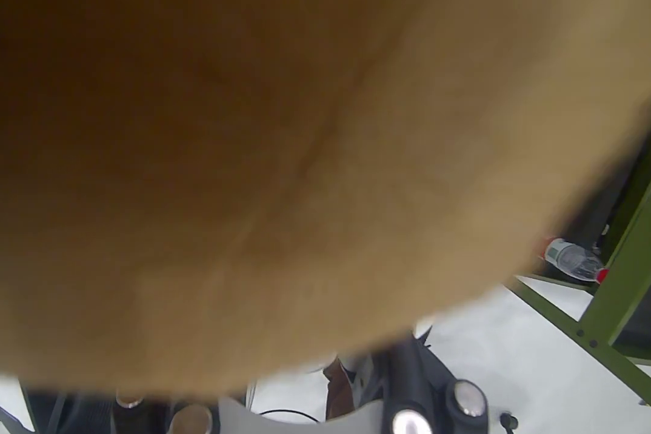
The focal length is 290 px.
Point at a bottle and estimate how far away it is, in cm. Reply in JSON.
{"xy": [570, 258], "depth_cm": 60.0}
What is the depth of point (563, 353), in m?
1.008
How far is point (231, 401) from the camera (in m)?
0.063
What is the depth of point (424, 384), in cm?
6.9
